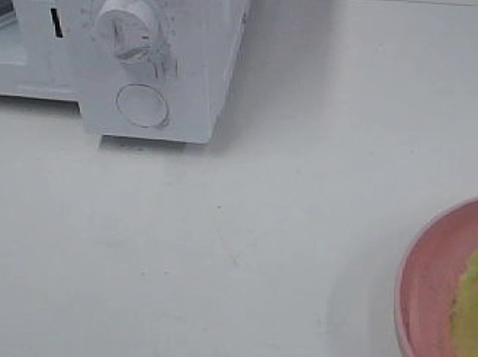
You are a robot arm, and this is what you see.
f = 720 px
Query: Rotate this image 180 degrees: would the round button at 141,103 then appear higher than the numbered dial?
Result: yes
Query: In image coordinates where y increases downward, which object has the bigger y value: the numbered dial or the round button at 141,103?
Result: the round button
